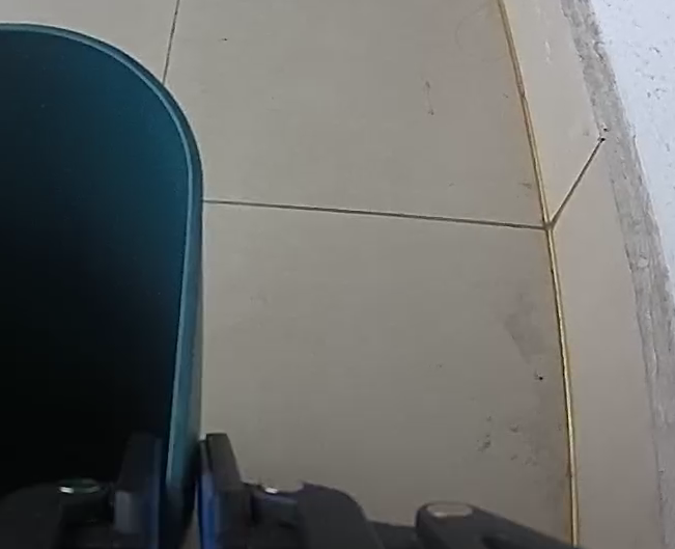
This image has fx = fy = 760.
Prompt: how much behind the point at (620, 294) is the point at (128, 25)
Response: Around 6.7 inches, I think.

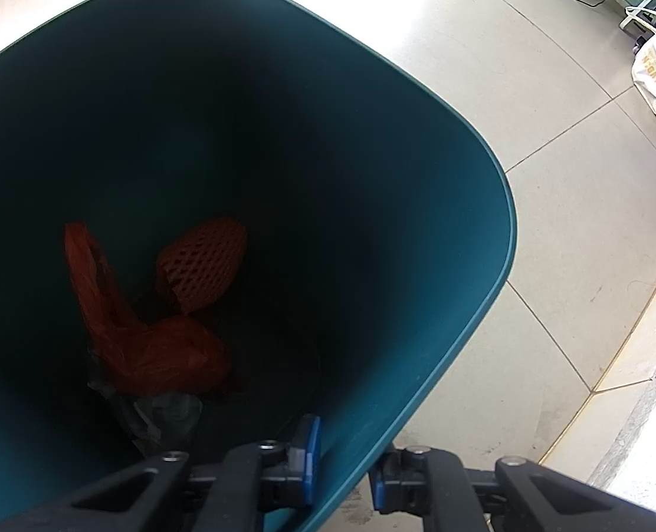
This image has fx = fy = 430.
Prompt: how much behind the point at (574, 399) is the point at (525, 88)
Response: Around 8.6 inches, I think.

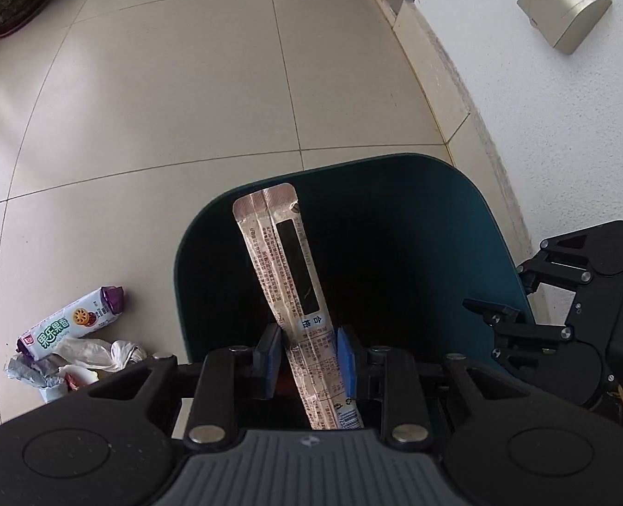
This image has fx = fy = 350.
Prompt: how much behind the point at (59, 265) is the point at (83, 56)
Response: Around 5.5 inches, I think.

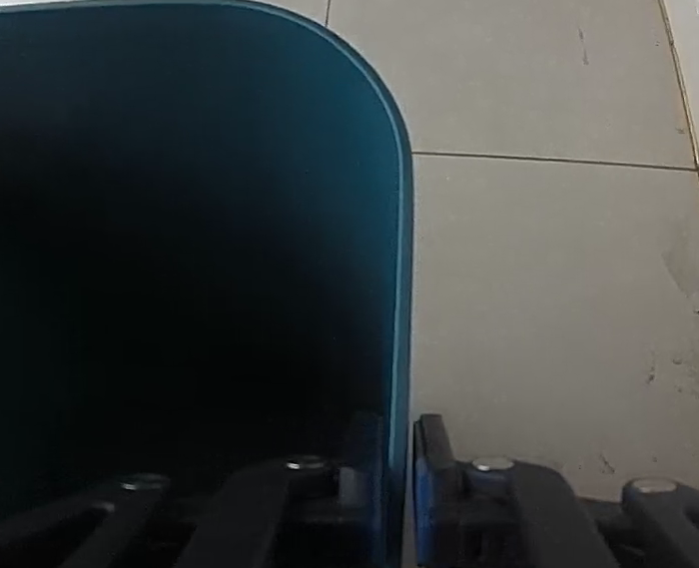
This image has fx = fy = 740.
Prompt: how much behind the point at (155, 536) is the point at (99, 78)
Response: Around 4.0 inches, I think.

